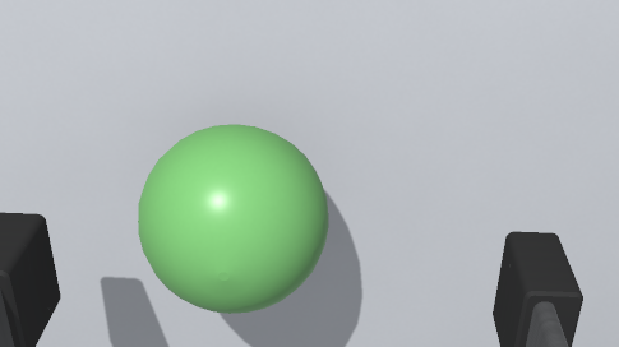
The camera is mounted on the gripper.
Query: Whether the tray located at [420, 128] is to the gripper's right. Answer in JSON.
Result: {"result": true}
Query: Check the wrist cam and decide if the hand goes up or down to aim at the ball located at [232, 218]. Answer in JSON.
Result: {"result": "up"}
